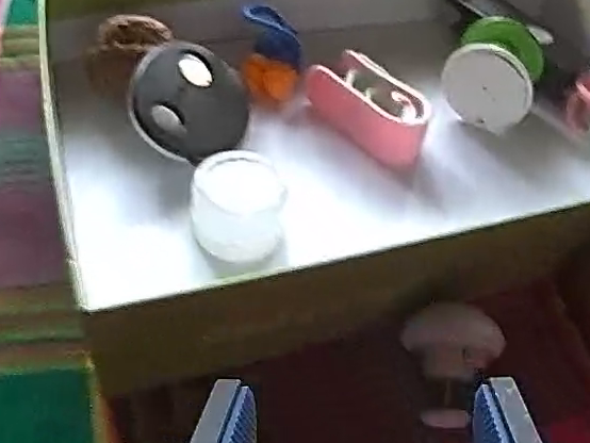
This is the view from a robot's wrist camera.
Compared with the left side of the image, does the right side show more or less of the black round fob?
Less
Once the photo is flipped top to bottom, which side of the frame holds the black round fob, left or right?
Left
